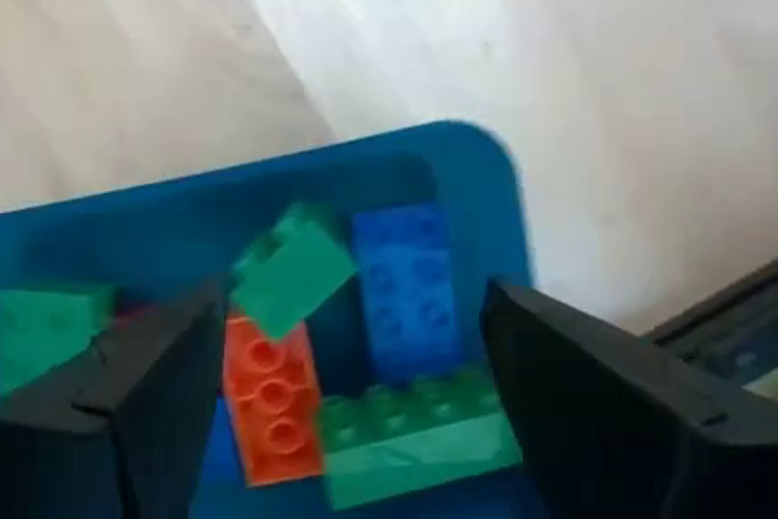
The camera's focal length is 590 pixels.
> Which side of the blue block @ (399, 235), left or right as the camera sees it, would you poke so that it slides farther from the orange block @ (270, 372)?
left
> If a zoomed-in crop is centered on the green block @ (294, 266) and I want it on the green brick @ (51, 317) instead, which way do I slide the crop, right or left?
left
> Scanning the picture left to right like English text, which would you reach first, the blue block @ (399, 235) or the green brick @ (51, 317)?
the green brick
